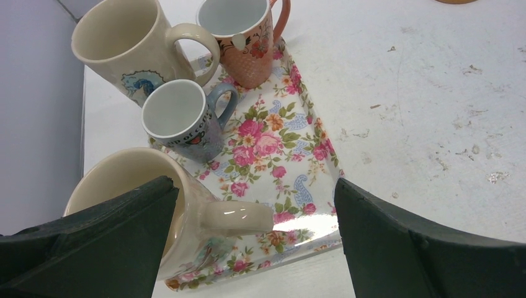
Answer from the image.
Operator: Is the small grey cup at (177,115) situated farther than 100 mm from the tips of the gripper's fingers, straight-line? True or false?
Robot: true
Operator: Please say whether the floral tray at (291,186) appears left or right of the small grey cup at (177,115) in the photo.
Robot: right
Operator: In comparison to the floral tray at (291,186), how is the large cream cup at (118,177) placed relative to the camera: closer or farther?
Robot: closer
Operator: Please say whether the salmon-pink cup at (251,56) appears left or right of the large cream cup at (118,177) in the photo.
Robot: right
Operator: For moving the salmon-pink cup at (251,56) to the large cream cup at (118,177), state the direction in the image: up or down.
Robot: down
